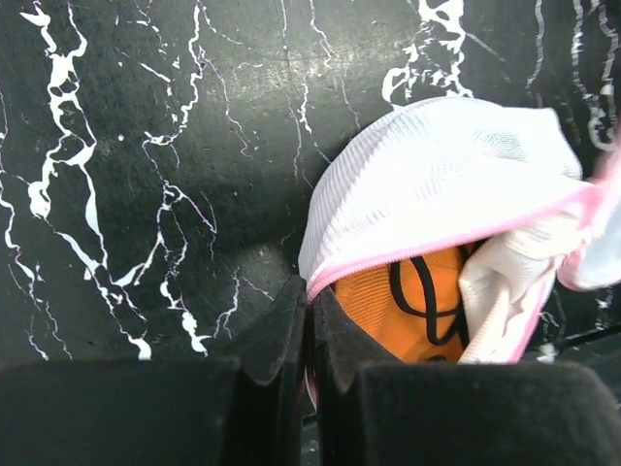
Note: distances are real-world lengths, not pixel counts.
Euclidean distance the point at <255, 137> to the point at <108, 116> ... 0.082 metres
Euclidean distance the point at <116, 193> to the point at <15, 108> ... 0.067 metres
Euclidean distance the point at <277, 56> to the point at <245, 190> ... 0.079 metres
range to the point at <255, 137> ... 0.247 metres
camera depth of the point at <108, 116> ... 0.233 metres
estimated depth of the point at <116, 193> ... 0.242 metres
